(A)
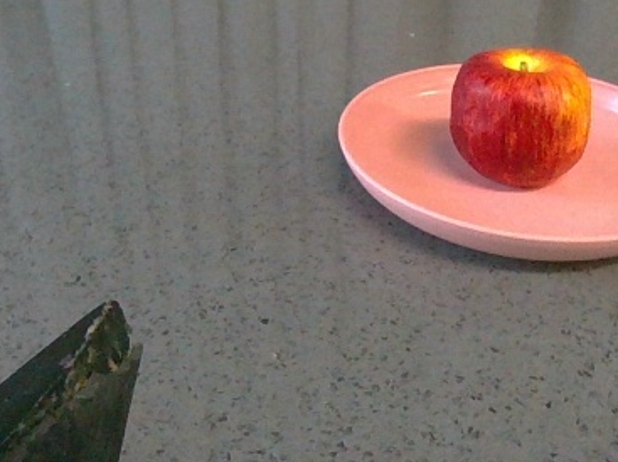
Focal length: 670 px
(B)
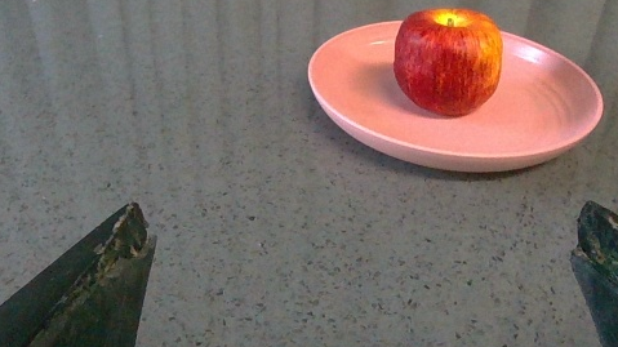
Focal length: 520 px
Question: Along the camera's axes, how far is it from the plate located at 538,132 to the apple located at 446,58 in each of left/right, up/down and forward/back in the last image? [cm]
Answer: left 6.4 centimetres, then up 4.6 centimetres, then back 1.6 centimetres

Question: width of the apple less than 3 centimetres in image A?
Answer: no

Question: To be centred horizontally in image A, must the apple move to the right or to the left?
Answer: left

